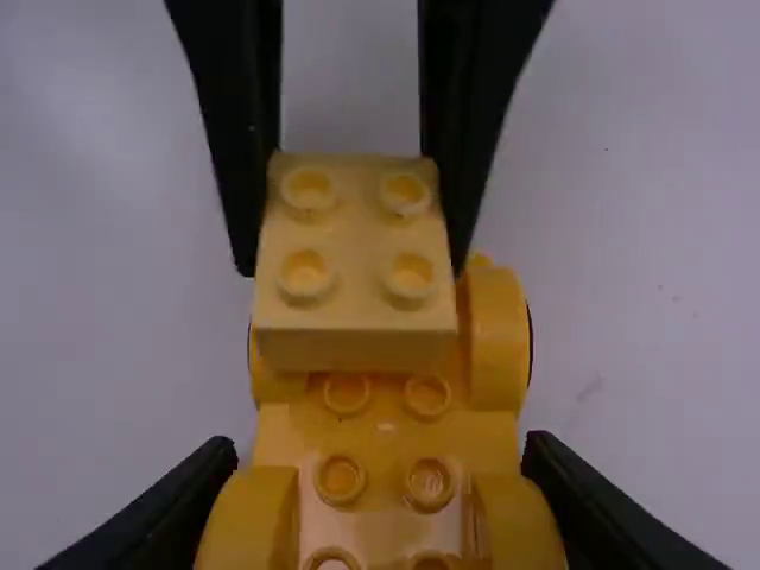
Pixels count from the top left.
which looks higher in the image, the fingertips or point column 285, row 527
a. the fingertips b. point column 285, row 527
a. the fingertips
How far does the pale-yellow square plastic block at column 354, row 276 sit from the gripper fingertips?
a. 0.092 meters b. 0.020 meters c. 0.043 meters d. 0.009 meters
c. 0.043 meters
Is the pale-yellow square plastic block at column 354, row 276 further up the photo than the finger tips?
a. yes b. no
a. yes
